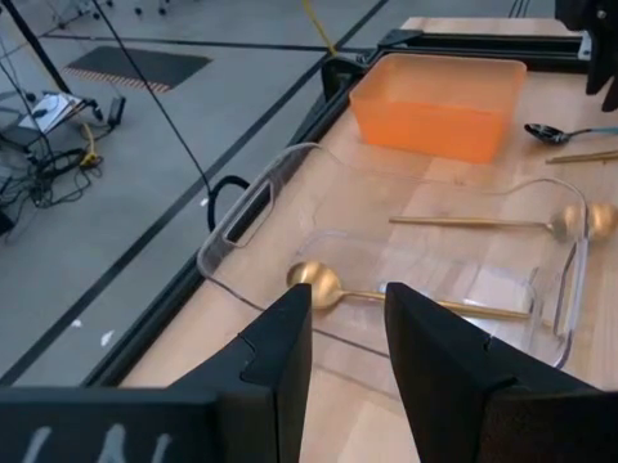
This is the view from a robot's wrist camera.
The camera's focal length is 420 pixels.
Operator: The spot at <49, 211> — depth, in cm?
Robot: 209cm.
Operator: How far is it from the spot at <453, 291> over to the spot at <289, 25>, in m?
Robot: 3.25m.
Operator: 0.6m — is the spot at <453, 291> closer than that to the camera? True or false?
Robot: True.
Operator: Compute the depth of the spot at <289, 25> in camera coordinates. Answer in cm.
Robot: 317cm.
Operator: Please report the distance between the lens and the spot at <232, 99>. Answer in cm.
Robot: 251cm.
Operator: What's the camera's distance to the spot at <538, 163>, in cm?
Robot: 46cm.
